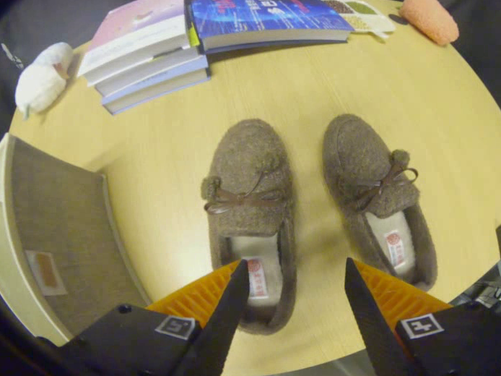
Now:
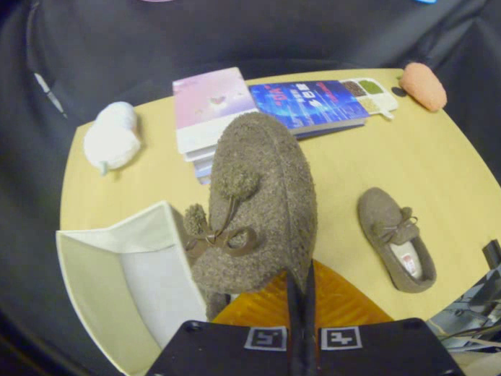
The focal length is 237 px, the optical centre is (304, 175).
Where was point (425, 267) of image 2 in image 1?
[420, 256]
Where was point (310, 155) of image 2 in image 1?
[261, 69]
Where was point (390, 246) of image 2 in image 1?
[366, 218]
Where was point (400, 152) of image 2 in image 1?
[394, 79]
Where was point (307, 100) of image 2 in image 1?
[265, 7]
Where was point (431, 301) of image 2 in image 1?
hidden
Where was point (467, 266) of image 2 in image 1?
[474, 254]
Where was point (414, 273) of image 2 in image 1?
[401, 265]
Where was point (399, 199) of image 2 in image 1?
[388, 139]
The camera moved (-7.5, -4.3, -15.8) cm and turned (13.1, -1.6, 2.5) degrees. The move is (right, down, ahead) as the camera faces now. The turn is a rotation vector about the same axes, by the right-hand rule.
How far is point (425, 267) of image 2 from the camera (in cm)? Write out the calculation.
Match in image 1: (420, 256)
Lens distortion: too large to triangulate
Estimated depth ≈ 32.5 cm
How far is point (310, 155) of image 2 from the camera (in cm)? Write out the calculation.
Match in image 1: (261, 69)
Lens distortion: too large to triangulate
Estimated depth ≈ 50.2 cm
